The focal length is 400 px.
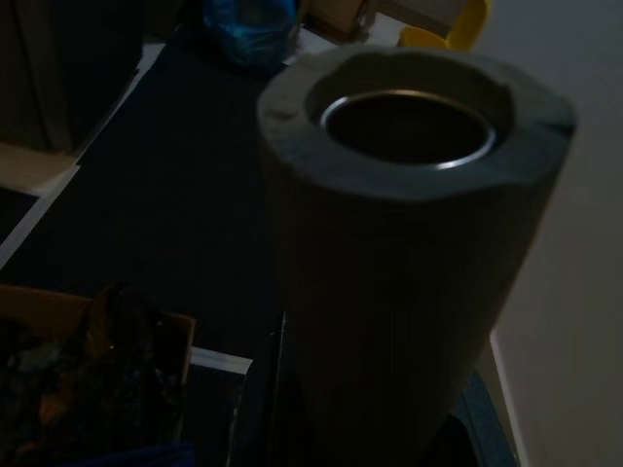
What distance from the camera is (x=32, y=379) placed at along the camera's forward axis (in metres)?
0.60

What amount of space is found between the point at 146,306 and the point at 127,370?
0.09 meters

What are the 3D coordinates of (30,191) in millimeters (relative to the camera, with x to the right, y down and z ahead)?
(-647, -98, 913)

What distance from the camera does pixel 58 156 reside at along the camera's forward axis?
1.00m

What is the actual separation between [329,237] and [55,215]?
3.353ft

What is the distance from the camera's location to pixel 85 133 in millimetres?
1012

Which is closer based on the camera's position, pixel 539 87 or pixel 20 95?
pixel 539 87

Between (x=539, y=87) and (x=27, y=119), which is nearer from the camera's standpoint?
(x=539, y=87)

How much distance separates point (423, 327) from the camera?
55 millimetres

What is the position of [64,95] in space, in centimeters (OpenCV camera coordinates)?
(-53.6, -29.9, 85.8)

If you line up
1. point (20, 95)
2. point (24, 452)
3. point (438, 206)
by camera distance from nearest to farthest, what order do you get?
point (438, 206)
point (24, 452)
point (20, 95)

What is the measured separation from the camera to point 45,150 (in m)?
0.99

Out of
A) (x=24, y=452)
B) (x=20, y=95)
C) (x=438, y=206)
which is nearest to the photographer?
(x=438, y=206)

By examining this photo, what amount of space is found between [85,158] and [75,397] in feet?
2.22

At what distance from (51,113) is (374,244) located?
1066mm

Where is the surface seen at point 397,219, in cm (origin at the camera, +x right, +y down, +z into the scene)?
(1.0, -0.2, 4.5)

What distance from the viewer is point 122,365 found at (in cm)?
54.4

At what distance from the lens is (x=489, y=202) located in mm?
45

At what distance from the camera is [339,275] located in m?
0.05

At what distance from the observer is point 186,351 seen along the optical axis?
0.63 m

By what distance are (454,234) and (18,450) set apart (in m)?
0.73

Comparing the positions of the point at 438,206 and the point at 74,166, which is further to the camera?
the point at 74,166
